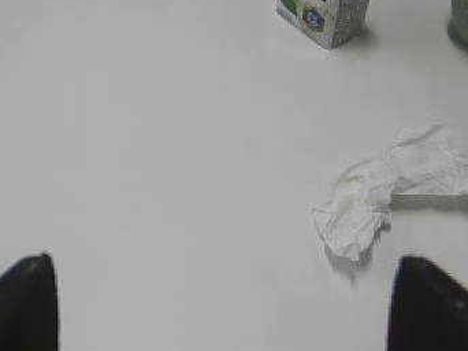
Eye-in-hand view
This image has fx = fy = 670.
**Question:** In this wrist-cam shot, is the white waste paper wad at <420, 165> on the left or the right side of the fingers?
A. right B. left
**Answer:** A

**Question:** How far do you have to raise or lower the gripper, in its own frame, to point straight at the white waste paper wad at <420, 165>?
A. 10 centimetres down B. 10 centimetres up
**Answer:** A

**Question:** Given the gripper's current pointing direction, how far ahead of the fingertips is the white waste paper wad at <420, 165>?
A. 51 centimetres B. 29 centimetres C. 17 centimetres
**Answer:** B

